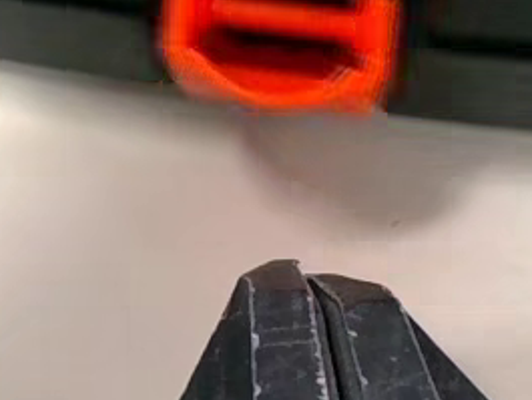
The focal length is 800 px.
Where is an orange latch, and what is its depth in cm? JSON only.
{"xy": [280, 33], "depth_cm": 10.5}
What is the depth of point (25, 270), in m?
0.134
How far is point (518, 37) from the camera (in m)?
0.105
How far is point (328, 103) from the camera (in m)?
0.104
